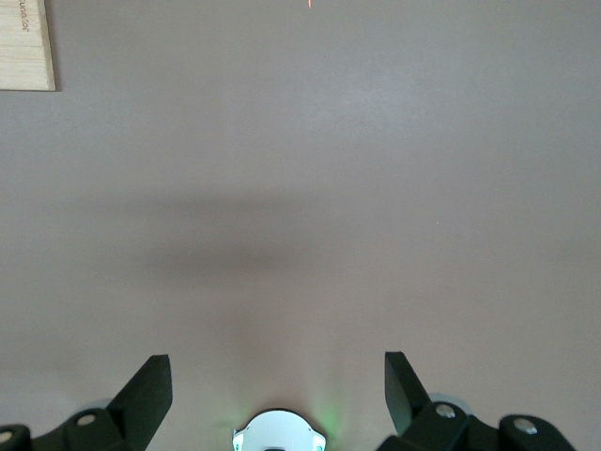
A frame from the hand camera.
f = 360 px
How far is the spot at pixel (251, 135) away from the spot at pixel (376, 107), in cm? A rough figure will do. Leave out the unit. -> 21
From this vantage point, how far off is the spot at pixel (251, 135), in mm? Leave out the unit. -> 601
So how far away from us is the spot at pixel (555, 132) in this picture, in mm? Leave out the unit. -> 586
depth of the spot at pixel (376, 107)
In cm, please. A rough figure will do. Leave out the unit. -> 59
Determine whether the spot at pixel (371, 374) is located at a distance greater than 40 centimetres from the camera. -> Yes
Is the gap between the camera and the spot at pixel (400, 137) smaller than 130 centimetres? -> Yes
